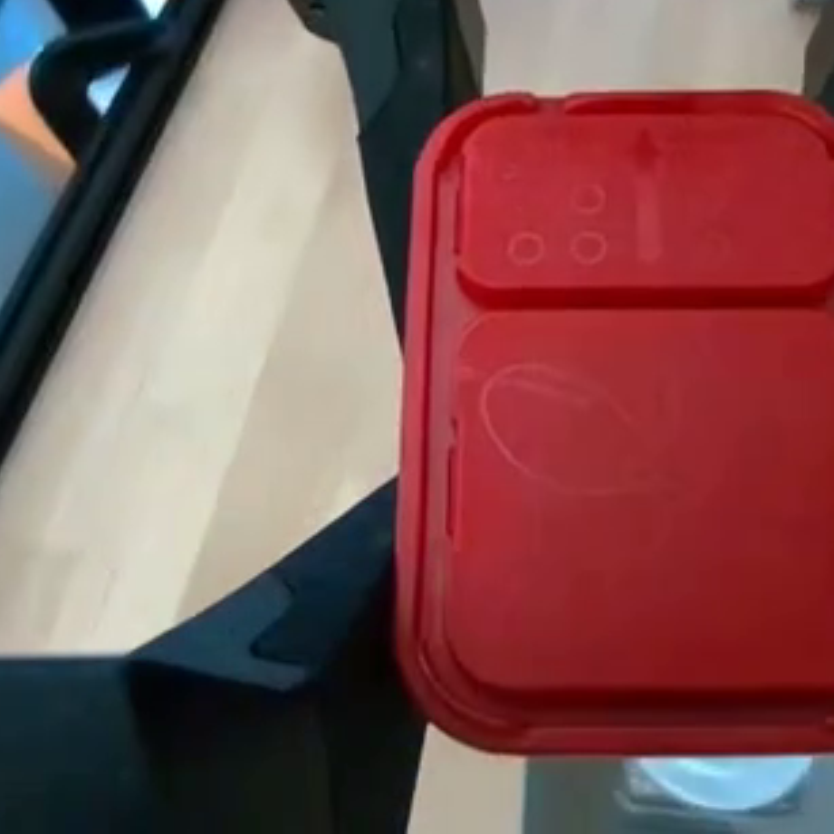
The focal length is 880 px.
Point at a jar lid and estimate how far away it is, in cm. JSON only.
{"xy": [713, 794], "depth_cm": 27.7}
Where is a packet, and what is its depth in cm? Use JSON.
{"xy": [658, 400], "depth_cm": 7.9}
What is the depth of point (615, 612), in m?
0.072
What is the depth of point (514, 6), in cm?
47.7
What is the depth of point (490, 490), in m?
0.076
